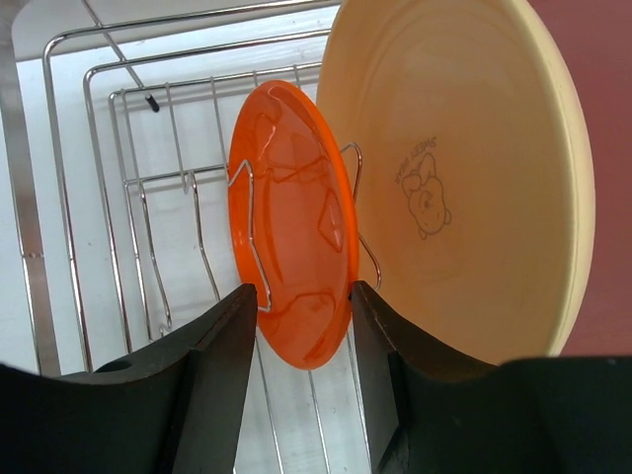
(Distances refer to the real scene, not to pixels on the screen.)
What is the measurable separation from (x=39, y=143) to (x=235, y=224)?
15.8 centimetres

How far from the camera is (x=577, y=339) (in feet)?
0.54

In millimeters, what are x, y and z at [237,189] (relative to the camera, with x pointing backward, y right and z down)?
(-263, -54, -34)

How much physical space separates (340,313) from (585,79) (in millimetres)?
128

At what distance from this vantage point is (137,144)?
28.8 cm

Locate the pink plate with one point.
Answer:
(474, 148)

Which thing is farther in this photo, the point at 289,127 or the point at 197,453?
the point at 289,127

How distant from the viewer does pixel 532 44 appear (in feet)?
0.32

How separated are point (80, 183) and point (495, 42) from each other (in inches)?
11.19

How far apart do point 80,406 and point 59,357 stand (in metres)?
0.29

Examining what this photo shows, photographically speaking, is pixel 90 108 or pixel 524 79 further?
pixel 90 108

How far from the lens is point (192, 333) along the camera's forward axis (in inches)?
3.73

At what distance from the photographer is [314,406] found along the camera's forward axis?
28.6 centimetres

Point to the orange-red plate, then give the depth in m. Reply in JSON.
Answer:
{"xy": [291, 227], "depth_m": 0.221}

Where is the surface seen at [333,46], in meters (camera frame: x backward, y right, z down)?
(-0.209, 0.008, -0.104)

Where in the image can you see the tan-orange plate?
(464, 178)

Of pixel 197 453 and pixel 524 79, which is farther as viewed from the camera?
pixel 524 79

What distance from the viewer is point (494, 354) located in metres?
0.14

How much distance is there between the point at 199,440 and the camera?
7.4cm

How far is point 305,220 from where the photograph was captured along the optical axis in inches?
8.24
